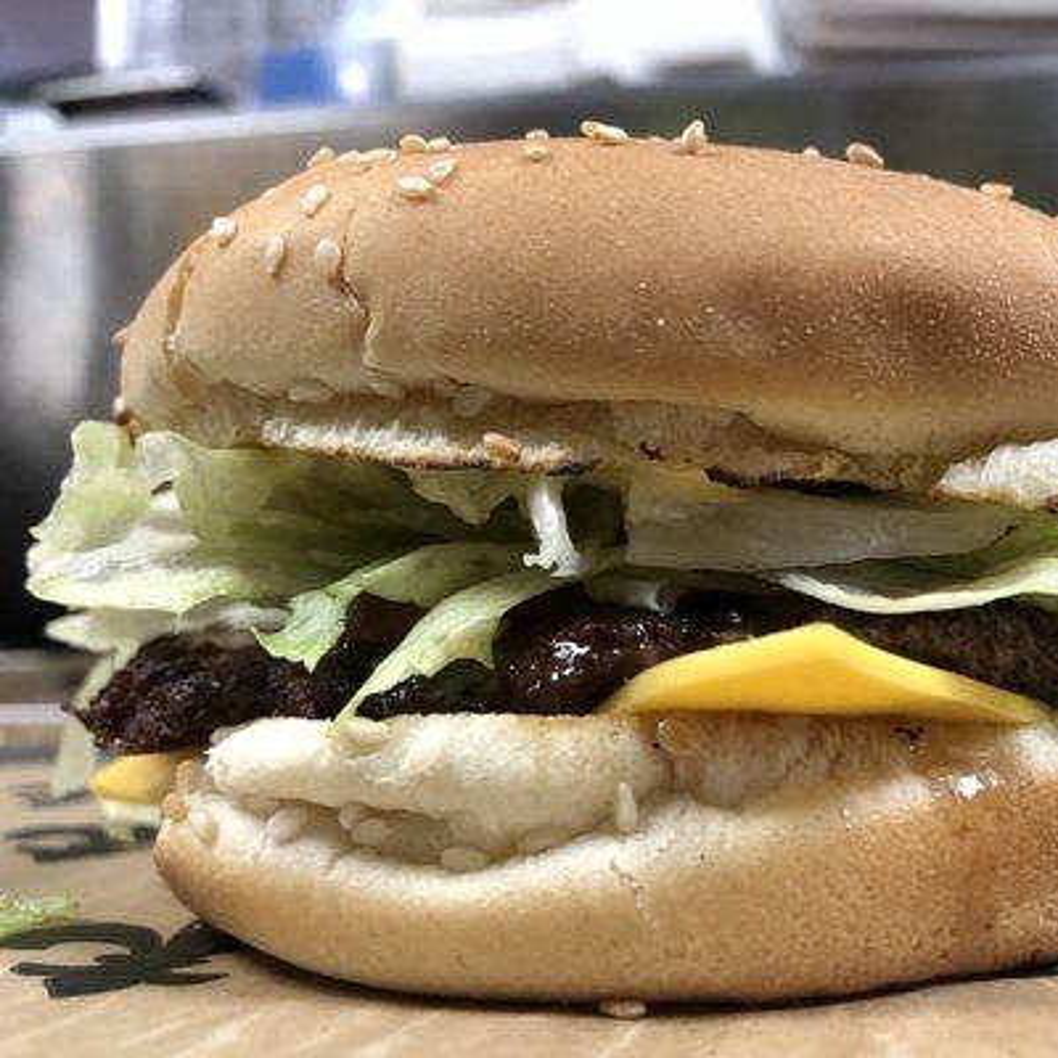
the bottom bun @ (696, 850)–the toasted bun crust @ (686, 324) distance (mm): 50
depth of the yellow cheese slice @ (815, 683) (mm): 229
